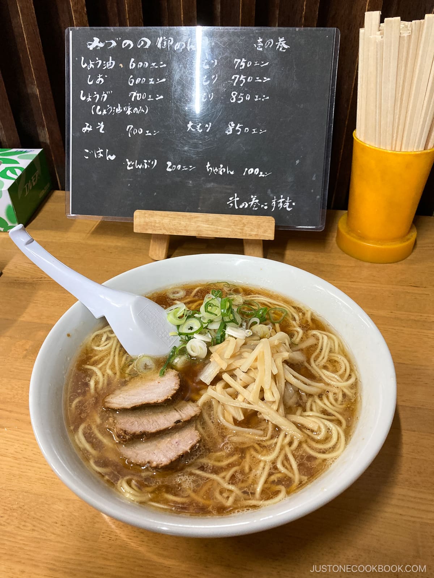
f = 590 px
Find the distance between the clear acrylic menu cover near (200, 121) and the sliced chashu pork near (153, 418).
24.4 cm
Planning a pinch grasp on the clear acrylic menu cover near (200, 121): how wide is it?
21.4 cm
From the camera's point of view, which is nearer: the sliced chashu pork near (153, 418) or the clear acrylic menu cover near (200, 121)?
the sliced chashu pork
